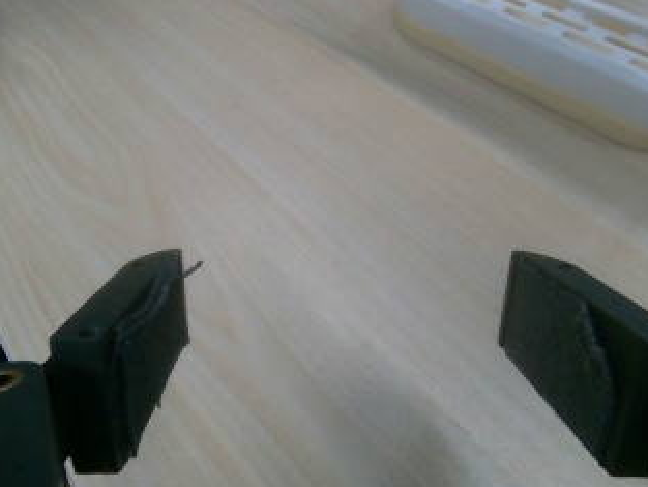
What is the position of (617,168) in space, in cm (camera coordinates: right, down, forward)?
(11.9, -3.0, 18.8)

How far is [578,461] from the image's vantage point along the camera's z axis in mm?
130

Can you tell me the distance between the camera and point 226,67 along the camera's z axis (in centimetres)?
23.0

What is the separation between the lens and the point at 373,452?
13.2cm

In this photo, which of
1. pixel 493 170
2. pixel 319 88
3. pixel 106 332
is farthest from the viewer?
pixel 319 88

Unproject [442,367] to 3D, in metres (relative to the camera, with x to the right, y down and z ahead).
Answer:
(0.037, 0.040, 0.145)

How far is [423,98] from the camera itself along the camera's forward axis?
8.39 inches

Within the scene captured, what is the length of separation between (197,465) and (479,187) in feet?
0.470

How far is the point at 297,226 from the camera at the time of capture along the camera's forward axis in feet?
0.575

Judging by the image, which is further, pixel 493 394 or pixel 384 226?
pixel 384 226

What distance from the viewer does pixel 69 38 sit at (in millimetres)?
249

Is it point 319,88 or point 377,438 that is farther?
point 319,88

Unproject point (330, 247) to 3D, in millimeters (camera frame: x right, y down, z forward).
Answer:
(2, 2, 170)

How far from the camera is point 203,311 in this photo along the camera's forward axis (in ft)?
0.515

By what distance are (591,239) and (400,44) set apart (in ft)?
0.444

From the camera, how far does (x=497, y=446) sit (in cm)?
13.2

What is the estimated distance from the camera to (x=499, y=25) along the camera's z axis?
0.202 m

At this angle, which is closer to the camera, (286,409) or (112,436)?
(112,436)

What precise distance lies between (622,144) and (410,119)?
0.088 meters

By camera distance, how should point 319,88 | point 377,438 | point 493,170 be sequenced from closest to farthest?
point 377,438
point 493,170
point 319,88

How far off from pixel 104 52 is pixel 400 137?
170mm

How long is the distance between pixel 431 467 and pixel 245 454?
0.177 ft

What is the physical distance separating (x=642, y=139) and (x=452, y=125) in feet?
0.243
